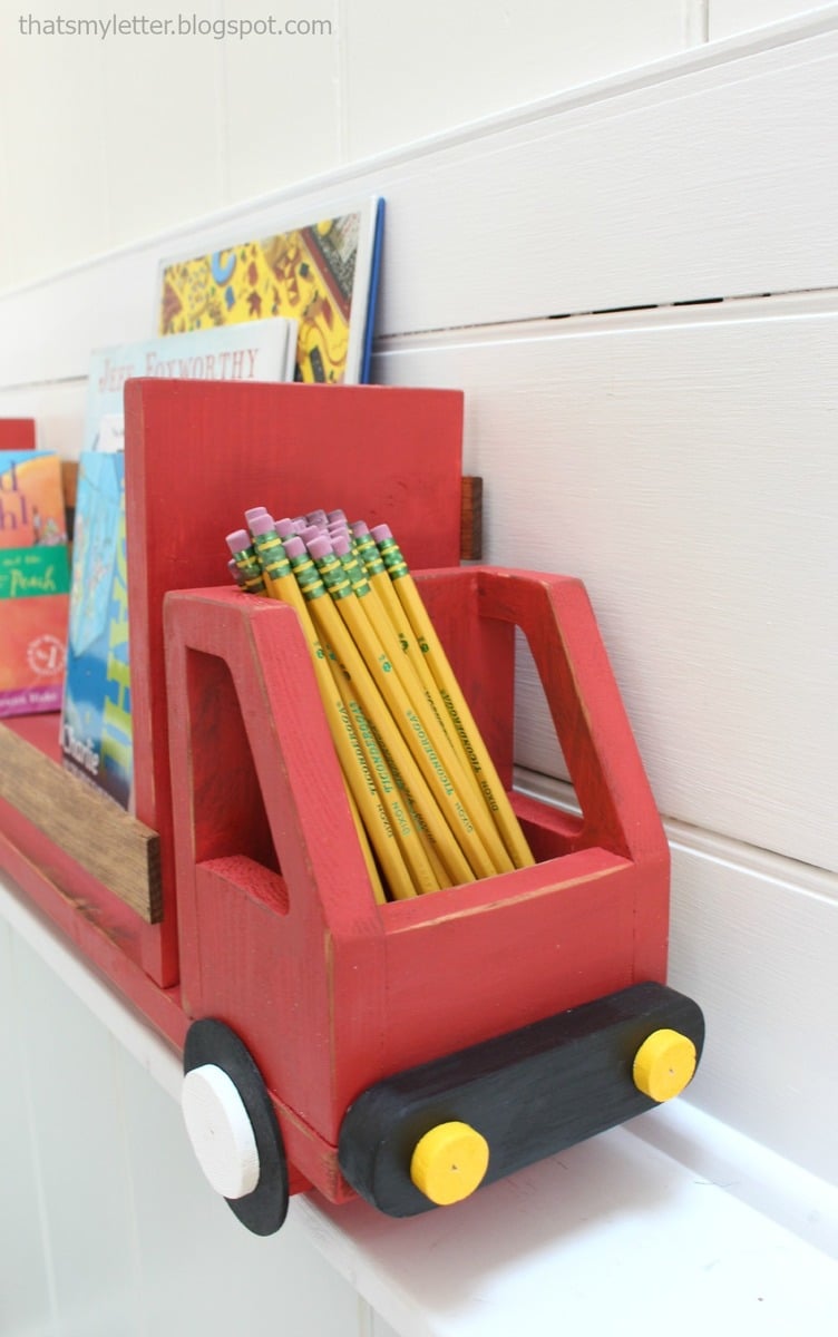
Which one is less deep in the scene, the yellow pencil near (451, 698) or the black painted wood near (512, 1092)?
Should be the black painted wood.

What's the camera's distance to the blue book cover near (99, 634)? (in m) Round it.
The camera is 0.81 metres from the blue book cover near (99, 634).

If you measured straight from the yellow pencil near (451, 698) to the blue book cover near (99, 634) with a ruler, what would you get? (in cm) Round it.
My estimate is 23 centimetres.

